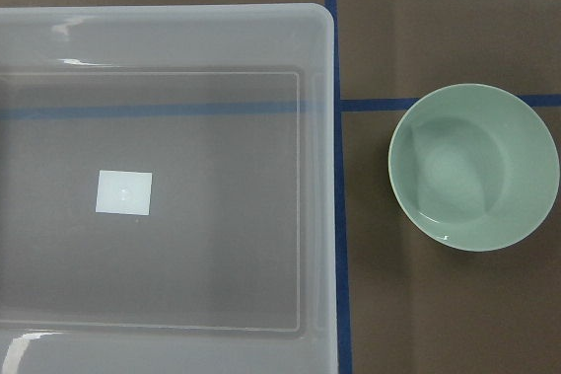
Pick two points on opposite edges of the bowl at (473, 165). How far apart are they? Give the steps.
True span ≈ 12.2 cm
Edge pixels: (453, 85), (494, 250)
Span in pixels = √((494 - 453)² + (250 - 85)²) = 170 px
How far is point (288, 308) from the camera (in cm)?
36.0
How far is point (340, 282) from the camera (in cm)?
36.1
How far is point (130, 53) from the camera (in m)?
0.370
